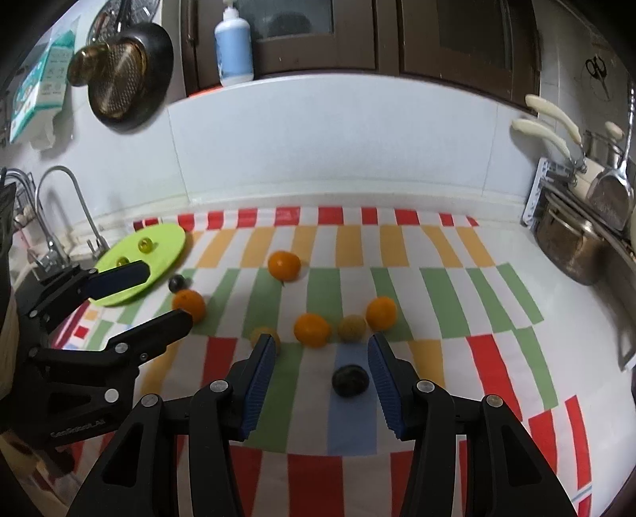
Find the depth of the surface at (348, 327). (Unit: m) I'd estimate 0.226 m.
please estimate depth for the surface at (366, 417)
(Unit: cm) I'd estimate 17.6 cm.
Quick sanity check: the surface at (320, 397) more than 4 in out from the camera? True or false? true
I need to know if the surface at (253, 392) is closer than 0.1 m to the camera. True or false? true
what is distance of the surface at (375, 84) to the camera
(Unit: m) Roughly 0.290 m from the viewpoint.
